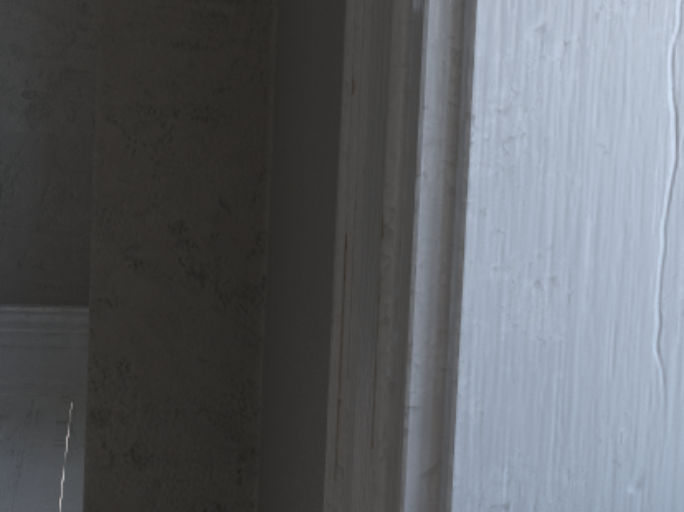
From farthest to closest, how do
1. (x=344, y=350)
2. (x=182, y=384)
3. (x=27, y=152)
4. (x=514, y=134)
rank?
(x=27, y=152), (x=182, y=384), (x=344, y=350), (x=514, y=134)

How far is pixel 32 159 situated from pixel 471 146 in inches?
157

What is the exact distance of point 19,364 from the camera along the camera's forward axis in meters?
4.67

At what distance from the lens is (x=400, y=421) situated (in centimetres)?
79

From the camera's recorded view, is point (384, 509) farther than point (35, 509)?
No

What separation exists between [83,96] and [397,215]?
392 centimetres

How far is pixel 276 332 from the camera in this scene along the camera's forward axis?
1.56m

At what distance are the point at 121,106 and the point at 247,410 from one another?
1.23ft

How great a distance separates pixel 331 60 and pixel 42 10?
137 inches

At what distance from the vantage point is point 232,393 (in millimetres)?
1678

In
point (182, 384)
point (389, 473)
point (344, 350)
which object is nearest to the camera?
point (389, 473)

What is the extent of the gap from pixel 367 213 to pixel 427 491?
0.57 feet

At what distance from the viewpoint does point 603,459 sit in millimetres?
776

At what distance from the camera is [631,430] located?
776 mm

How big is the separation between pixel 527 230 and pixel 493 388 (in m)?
0.08

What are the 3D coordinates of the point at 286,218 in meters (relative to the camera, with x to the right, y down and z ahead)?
(-0.06, -0.04, 1.50)

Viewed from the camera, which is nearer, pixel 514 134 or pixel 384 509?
pixel 514 134

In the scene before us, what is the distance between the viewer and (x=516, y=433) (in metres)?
0.77

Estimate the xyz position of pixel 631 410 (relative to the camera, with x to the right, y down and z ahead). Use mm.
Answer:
(150, 79, 774)

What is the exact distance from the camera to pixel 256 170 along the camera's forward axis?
1641 mm

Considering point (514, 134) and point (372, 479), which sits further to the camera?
point (372, 479)

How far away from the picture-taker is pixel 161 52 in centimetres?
160

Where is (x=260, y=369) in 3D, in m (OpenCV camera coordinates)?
(-0.09, 0.13, 1.68)
